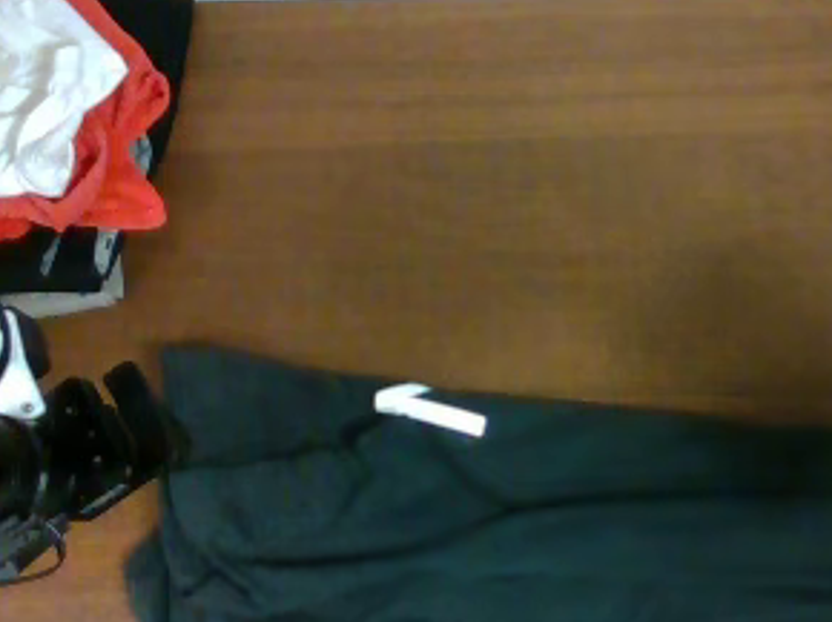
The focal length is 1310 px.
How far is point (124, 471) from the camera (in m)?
0.698
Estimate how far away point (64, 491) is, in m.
0.692
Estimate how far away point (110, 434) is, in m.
0.702
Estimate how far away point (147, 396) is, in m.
0.723
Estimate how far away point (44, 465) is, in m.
0.673
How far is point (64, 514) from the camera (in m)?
0.703
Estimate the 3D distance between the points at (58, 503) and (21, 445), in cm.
4.6
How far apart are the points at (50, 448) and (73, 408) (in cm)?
3.2
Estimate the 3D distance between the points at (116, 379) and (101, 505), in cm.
7.3
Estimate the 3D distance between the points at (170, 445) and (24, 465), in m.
0.083
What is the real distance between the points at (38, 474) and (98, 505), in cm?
4.7
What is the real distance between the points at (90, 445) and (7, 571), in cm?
9.8
